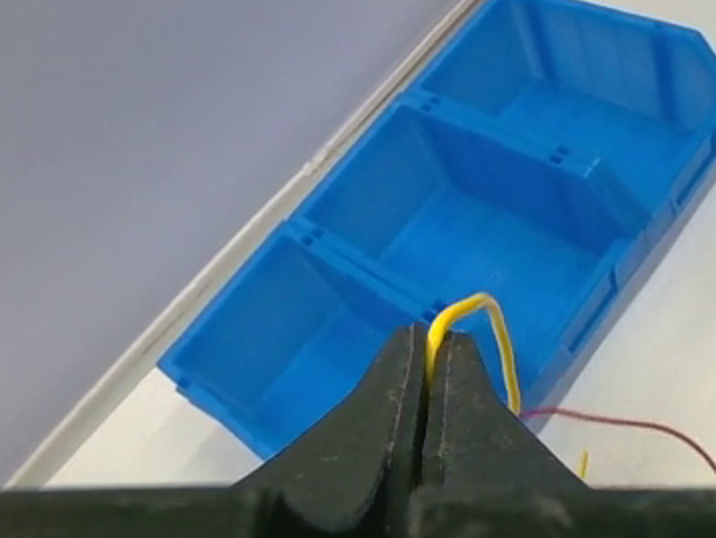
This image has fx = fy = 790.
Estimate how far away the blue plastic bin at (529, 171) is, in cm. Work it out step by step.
Actual size: about 25.5 cm
Opposite edges: (360, 140), (585, 345)
Size in the image = sqrt((585 - 360)^2 + (345 - 140)^2) = 304 px
Distance from the camera = focal length * actual size / size in the image = 790 * 25.5 / 304 = 66.3 cm
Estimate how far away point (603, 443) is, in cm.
57.7
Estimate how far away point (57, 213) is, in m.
0.660
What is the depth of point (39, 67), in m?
0.601
